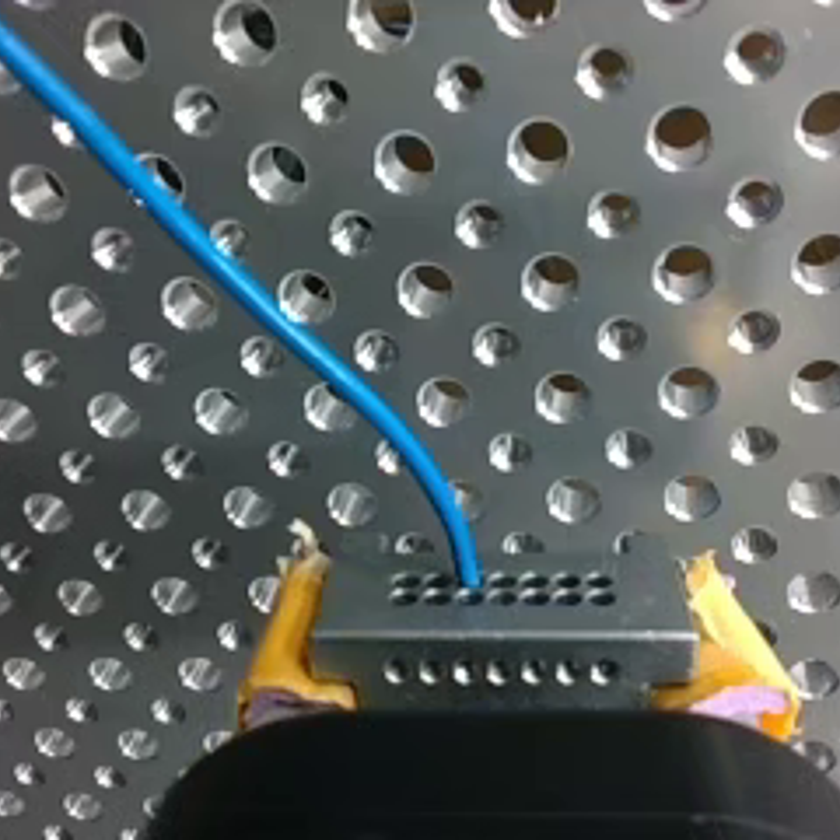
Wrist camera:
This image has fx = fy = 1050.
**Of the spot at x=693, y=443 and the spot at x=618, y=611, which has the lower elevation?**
the spot at x=693, y=443

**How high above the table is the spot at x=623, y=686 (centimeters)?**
~6.8 cm

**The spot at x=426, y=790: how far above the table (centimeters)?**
~10.0 cm

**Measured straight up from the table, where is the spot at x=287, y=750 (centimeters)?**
~9.8 cm

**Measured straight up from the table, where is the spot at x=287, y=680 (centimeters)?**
~7.3 cm

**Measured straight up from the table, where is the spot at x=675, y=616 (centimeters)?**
~6.4 cm

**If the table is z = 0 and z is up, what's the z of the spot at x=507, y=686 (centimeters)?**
~7.0 cm

